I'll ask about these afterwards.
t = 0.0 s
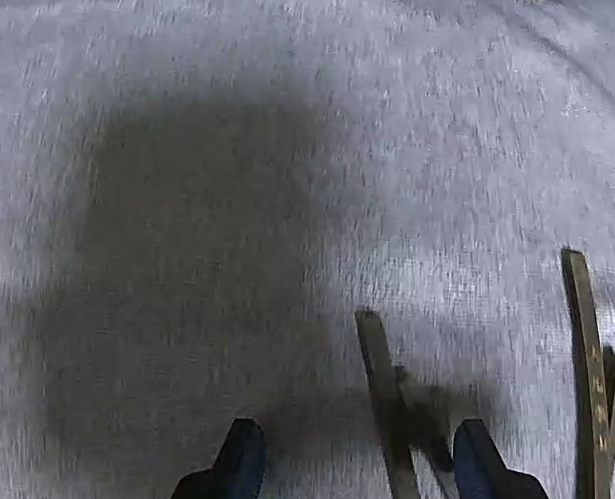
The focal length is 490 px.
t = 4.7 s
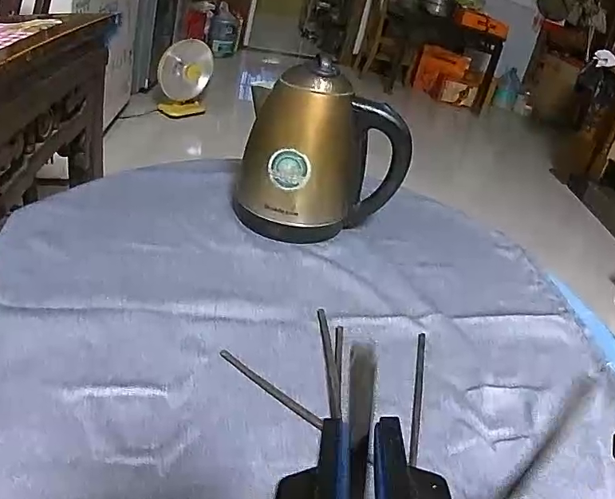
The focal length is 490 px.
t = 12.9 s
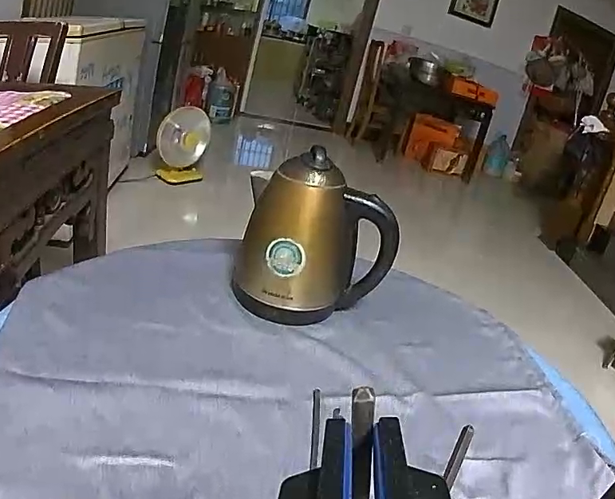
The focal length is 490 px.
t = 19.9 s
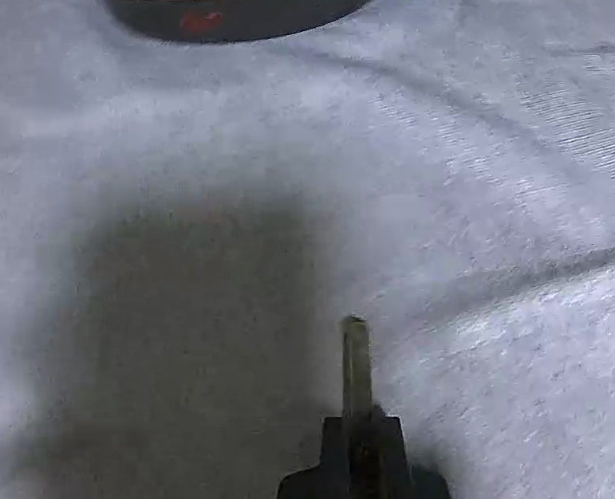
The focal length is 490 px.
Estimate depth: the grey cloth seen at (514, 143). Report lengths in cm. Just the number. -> 17.3
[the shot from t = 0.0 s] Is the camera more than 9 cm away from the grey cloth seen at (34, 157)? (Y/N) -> Y
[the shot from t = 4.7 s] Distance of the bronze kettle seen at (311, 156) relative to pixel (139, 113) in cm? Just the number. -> 235.2
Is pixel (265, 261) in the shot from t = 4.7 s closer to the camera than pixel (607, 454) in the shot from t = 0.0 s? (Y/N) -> N
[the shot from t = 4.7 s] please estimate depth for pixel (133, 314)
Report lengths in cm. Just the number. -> 47.1
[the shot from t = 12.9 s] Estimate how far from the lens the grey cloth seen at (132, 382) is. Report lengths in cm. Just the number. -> 50.8
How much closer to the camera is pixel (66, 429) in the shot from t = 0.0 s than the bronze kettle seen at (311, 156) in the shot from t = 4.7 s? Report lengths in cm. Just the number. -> 46.1
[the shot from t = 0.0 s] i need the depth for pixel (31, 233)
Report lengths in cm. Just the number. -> 13.6
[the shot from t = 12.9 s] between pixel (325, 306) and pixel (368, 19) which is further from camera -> pixel (368, 19)
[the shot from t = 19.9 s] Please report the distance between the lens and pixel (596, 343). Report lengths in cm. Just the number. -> 13.4
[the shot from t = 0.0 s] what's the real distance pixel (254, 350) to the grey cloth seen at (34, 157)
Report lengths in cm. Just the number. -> 9.8
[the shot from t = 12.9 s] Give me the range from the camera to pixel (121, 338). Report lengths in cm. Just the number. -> 57.1
